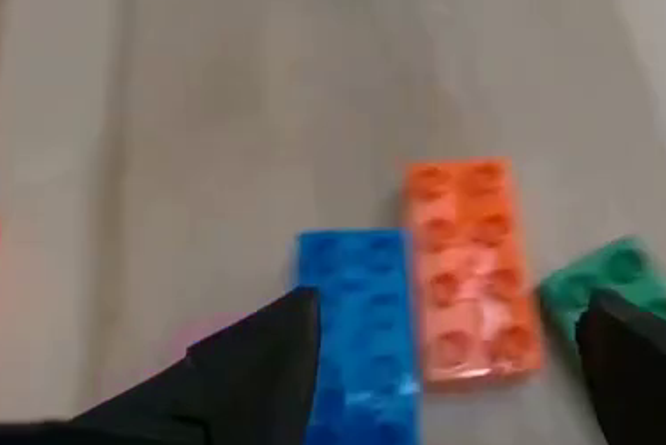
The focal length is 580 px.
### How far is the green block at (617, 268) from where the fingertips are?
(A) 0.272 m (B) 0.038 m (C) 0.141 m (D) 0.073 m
D

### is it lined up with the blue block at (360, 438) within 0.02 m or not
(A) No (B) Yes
A

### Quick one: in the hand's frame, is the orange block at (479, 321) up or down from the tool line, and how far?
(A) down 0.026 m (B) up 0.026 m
A

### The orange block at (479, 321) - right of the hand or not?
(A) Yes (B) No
A

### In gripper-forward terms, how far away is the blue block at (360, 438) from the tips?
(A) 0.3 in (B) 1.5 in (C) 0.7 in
C

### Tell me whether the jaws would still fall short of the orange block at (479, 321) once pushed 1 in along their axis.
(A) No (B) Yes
B

